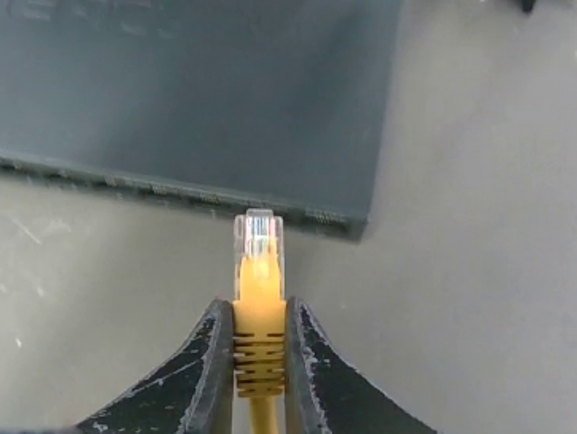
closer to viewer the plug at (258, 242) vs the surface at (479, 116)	plug at (258, 242)
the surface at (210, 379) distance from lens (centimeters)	9.5
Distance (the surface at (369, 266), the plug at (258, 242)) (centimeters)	5.3
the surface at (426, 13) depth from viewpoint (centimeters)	21.6
